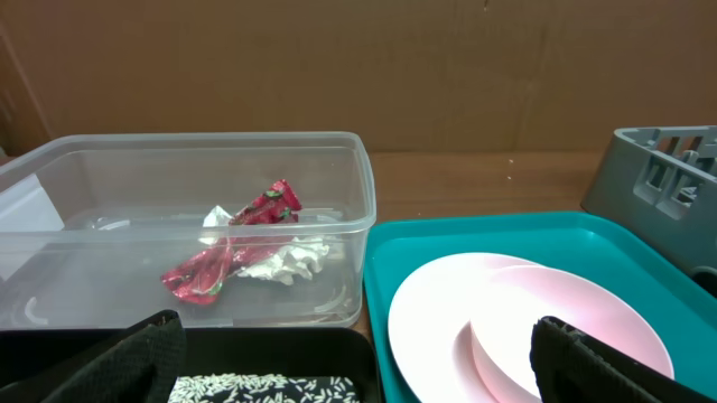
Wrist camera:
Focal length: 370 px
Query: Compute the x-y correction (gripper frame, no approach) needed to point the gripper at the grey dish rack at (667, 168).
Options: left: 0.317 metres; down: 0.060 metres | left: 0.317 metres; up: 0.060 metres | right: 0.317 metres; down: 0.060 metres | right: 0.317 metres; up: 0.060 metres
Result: right: 0.317 metres; down: 0.060 metres
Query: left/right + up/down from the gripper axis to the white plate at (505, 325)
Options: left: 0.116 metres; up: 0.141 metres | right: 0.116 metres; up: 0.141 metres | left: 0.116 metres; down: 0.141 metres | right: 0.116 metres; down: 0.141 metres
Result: right: 0.116 metres; down: 0.141 metres
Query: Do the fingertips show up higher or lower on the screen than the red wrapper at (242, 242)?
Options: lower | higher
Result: lower
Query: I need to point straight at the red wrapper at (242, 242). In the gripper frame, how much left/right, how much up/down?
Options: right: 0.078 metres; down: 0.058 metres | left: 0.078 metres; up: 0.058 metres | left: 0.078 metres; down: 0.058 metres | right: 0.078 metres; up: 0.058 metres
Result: left: 0.078 metres; down: 0.058 metres
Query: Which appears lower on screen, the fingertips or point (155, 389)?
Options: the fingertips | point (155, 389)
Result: point (155, 389)
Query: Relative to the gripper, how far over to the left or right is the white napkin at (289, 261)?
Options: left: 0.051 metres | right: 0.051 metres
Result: left: 0.051 metres
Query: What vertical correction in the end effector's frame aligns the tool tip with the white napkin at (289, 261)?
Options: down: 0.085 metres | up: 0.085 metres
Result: down: 0.085 metres
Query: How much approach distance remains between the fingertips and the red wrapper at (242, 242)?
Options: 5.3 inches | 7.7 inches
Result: 5.3 inches
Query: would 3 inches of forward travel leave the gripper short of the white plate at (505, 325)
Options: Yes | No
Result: Yes
